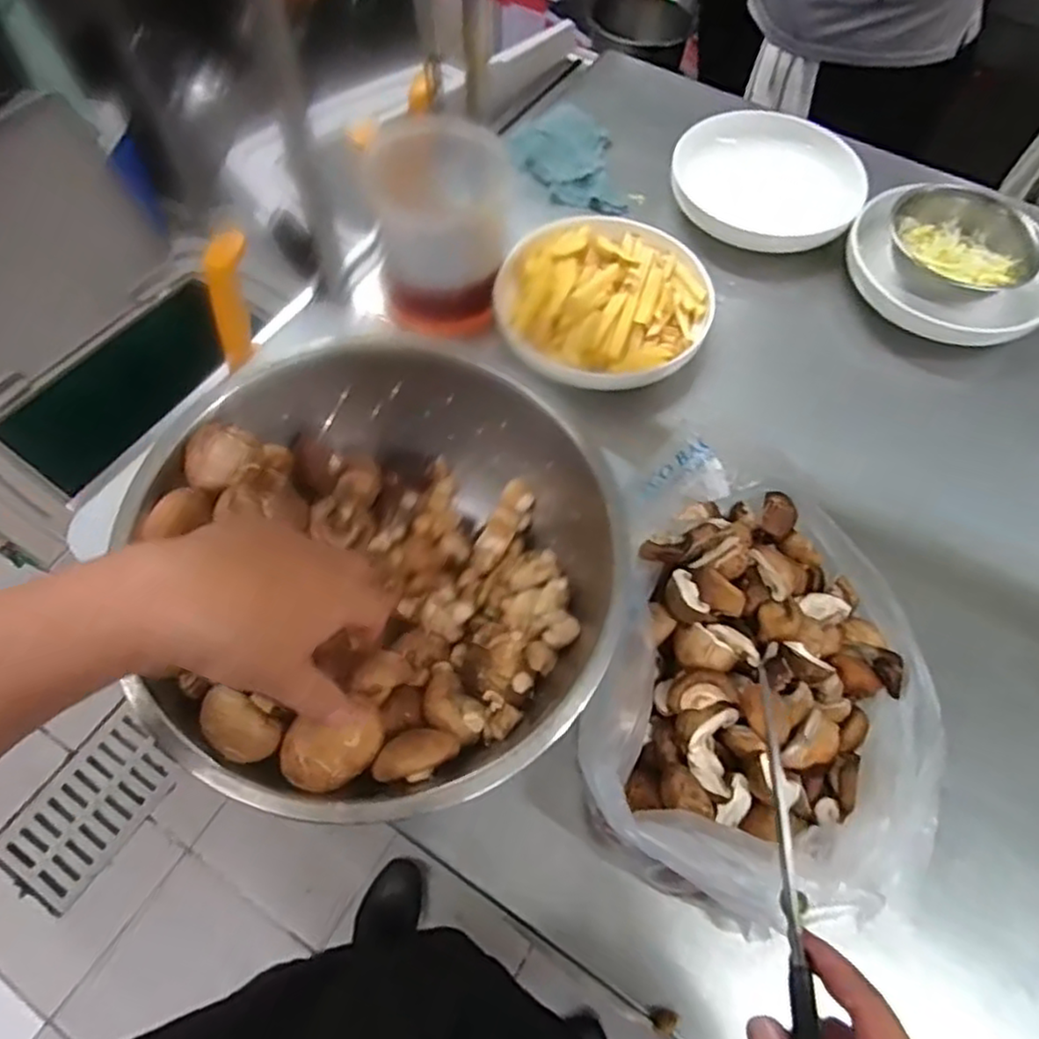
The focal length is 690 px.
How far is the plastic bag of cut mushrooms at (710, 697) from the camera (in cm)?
51.5
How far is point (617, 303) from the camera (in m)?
0.71
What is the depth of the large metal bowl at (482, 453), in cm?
47.8
